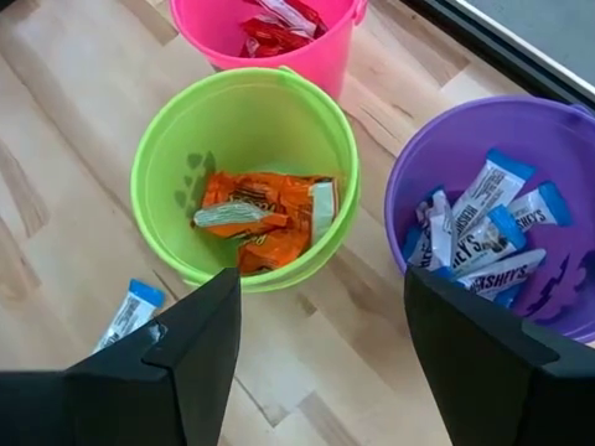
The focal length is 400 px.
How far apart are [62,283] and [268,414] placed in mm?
223

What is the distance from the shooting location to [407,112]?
37.5 centimetres

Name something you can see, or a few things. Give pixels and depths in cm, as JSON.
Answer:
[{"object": "green cup", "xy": [176, 155], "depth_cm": 29.9}, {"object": "purple cup", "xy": [484, 236], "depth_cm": 29.5}]

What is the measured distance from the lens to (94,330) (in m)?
0.355

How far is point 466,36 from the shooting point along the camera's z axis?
0.376 meters

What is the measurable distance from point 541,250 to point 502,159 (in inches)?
2.88

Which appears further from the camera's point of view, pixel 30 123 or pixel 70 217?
pixel 30 123

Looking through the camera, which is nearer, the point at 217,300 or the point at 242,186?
the point at 217,300

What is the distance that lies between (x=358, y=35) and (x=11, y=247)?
15.83 inches

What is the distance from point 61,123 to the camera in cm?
42.4

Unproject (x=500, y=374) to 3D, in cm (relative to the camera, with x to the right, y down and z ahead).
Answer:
(3.4, 2.6, 6.8)

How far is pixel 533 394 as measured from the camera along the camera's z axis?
6.1 cm

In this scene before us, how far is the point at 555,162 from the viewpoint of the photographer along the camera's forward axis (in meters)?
0.269

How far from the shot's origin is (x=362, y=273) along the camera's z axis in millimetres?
339

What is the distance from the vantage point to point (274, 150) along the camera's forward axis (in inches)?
13.76

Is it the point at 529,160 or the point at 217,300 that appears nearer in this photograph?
the point at 217,300

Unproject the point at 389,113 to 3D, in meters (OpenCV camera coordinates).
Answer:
(0.086, -0.102, 0.377)

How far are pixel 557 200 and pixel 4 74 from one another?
56.6cm
